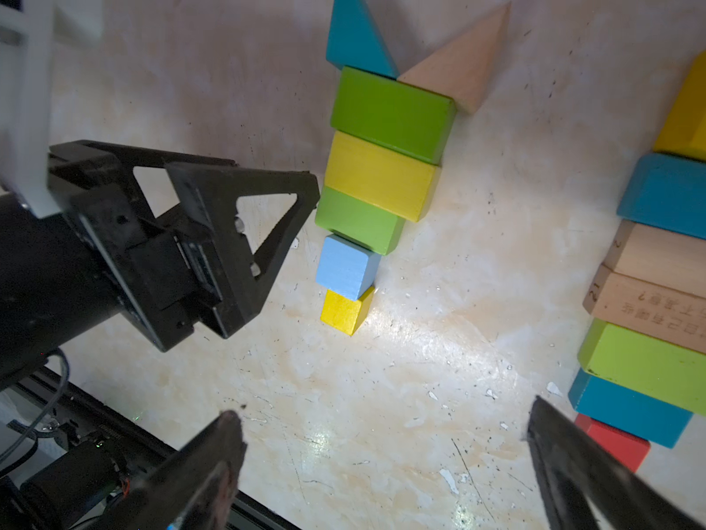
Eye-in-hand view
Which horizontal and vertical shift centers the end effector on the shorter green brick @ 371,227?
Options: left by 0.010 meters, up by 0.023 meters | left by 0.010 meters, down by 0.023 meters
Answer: left by 0.010 meters, up by 0.023 meters
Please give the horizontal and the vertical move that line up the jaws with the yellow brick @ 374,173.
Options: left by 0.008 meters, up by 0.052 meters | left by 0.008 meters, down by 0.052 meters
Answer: left by 0.008 meters, up by 0.052 meters
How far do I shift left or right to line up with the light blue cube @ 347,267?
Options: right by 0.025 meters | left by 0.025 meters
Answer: left by 0.025 meters
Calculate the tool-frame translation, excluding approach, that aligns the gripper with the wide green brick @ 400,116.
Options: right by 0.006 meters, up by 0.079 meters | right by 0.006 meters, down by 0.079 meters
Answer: right by 0.006 meters, up by 0.079 meters
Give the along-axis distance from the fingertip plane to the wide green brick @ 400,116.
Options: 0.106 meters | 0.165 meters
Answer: 0.106 meters
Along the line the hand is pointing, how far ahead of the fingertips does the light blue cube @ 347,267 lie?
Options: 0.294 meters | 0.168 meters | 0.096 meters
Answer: 0.096 meters
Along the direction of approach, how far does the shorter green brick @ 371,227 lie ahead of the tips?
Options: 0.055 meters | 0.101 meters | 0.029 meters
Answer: 0.101 meters
